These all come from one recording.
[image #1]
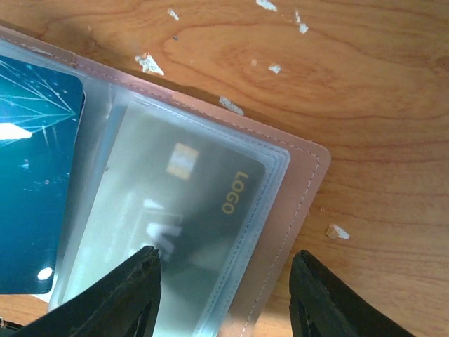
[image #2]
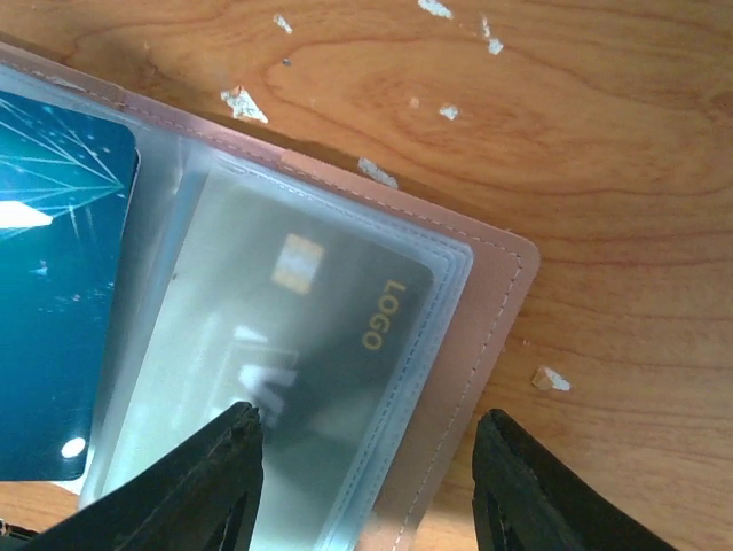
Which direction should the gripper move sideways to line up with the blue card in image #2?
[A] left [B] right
A

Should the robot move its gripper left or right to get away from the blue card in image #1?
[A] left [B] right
B

